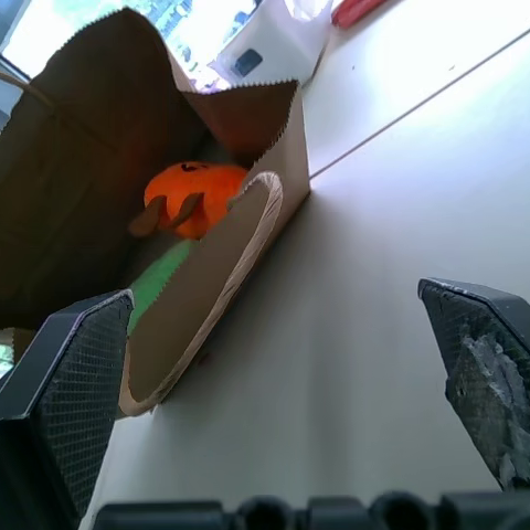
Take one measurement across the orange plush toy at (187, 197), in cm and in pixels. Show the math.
Physical size ≈ 5.2 cm
Edges: (186, 237), (189, 162)
Apparent size = √((189 - 186)² + (237 - 162)²) = 75 px
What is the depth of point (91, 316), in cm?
8.0
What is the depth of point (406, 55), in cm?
30.7
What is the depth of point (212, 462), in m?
0.23
